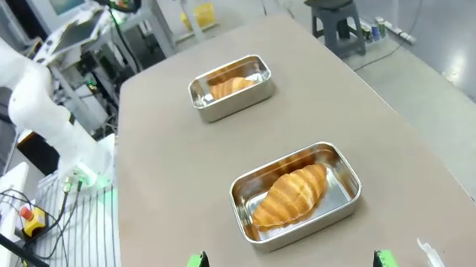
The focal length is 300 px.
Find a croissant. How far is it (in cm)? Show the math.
Position in the image: (296, 192)
Edges: (253, 212), (326, 183)
Span in the image = sqrt((326 - 253)^2 + (212 - 183)^2) = 79 px
Physical span ≈ 12.4 cm
Distance from the camera = focal length * physical span / span in the image = 300 * 12.4 / 79 = 47.1 cm
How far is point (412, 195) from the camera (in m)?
0.448
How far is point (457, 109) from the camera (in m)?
1.632
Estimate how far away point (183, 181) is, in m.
0.585
